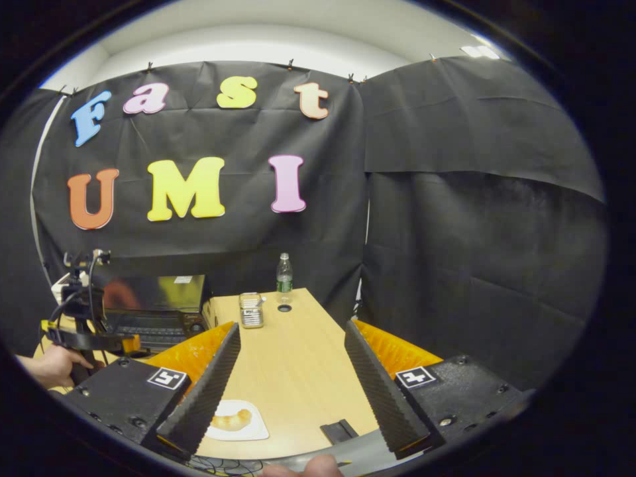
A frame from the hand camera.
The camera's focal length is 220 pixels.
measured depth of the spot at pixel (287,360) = 48 centimetres
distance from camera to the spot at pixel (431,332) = 79 centimetres
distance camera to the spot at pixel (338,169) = 111 centimetres
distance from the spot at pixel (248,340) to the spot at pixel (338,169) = 101 centimetres
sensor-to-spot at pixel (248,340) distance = 54 centimetres
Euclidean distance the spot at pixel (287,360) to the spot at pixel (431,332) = 70 centimetres
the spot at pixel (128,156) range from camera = 59 centimetres
